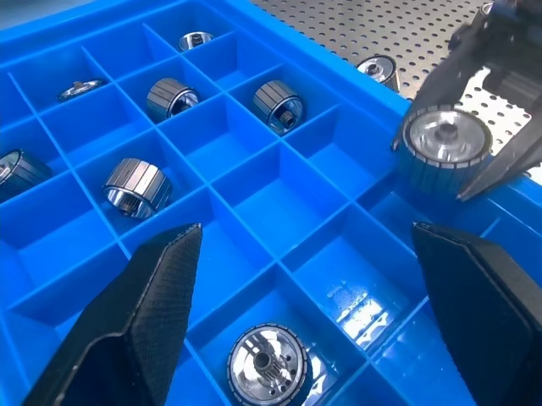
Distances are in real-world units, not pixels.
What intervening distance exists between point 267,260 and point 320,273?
3.6cm

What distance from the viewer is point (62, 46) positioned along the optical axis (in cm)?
23.4

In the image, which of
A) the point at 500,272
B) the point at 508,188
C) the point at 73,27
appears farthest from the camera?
the point at 73,27

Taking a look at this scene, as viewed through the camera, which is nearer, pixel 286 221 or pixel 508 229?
pixel 508 229

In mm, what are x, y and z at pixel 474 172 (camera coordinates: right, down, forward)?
(87, -14, 141)

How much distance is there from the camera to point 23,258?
0.18 metres

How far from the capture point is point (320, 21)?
14.13 inches

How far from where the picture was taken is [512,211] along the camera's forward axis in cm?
15.9

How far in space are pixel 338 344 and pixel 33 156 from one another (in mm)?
221

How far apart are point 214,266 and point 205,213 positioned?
0.03 meters

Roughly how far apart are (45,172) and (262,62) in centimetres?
16.9

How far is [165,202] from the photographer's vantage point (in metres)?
0.20

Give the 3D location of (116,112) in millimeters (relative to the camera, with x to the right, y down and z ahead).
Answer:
(-111, -66, 236)

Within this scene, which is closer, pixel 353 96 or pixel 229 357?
pixel 229 357

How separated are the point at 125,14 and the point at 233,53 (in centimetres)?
8.5

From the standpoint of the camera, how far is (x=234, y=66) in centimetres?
27.8

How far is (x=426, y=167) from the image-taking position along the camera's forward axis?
14.6 centimetres

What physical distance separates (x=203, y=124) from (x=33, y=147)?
0.366ft

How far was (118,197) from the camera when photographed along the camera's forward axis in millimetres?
190

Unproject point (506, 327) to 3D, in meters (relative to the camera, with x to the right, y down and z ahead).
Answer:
(0.045, 0.024, 0.063)

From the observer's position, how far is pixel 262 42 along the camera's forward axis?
0.24 meters

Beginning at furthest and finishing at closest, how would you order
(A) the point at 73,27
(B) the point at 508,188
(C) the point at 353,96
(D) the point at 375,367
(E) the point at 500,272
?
(A) the point at 73,27, (C) the point at 353,96, (B) the point at 508,188, (D) the point at 375,367, (E) the point at 500,272

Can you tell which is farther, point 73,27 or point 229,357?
point 73,27
